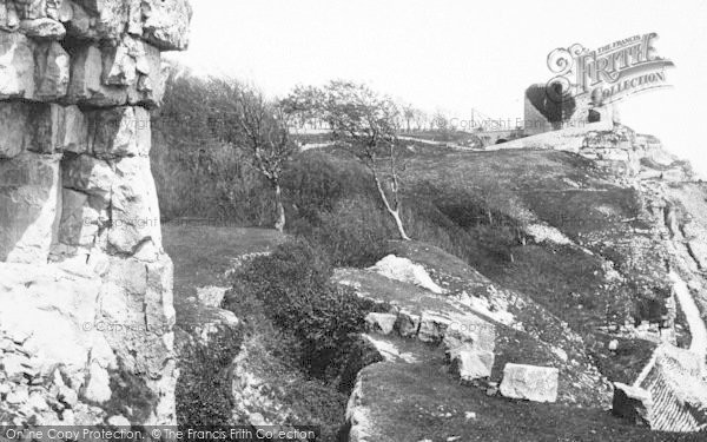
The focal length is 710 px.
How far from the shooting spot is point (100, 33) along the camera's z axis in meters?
12.5

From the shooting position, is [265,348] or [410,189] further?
[410,189]

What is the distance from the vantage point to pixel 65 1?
11.8 meters

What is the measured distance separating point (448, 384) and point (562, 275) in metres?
21.8

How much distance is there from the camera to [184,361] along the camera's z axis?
662 inches

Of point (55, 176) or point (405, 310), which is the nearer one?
point (55, 176)

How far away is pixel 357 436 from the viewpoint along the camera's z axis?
45.6 ft

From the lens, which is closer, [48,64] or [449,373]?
[48,64]

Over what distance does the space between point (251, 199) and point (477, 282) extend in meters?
13.3

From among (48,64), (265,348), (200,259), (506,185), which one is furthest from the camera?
(506,185)

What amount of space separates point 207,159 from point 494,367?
23742 millimetres

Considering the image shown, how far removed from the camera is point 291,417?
57.6 feet

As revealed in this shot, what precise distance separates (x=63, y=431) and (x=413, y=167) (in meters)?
41.9

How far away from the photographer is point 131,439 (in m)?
13.6

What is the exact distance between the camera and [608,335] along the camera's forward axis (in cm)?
3038

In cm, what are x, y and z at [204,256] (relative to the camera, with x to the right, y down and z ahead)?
(-507, 120, 2419)

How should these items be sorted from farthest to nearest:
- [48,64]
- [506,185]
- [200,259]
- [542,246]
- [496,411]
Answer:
[506,185]
[542,246]
[200,259]
[496,411]
[48,64]

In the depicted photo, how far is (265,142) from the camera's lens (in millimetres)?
36281

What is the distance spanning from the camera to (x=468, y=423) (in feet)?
45.1

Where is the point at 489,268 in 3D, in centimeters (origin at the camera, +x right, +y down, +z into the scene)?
(717, 248, 3747)

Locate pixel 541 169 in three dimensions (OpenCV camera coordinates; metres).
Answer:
(13.42, -3.70, 50.78)

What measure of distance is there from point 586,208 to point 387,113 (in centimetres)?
1415

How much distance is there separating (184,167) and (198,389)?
2367 cm
